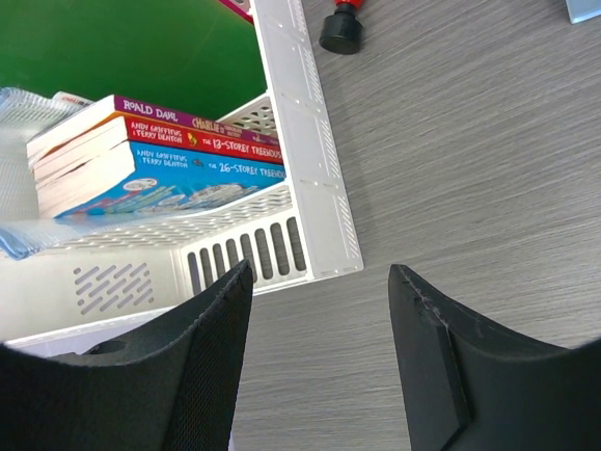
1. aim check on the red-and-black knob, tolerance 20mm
no
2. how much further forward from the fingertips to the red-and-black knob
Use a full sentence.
The gripper's remaining advance to be level with the red-and-black knob is 290mm.
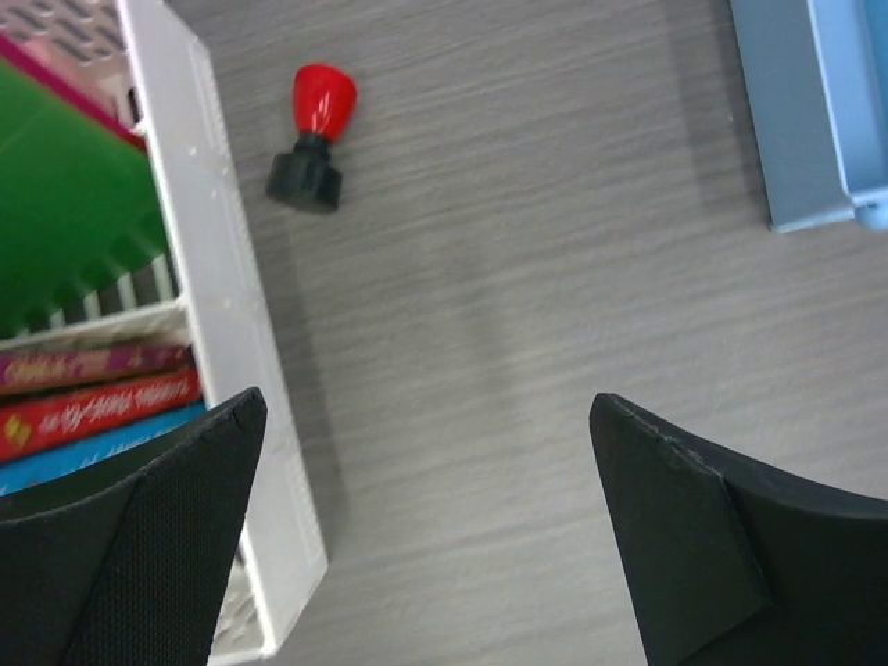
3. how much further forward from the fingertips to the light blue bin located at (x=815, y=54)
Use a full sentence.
The gripper's remaining advance to be level with the light blue bin is 180mm.
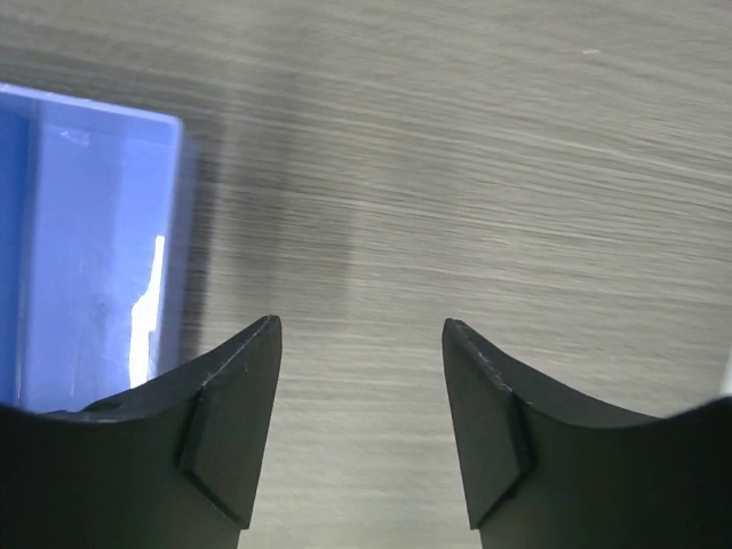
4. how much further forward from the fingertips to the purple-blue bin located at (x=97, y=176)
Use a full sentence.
The gripper's remaining advance to be level with the purple-blue bin is 79mm.
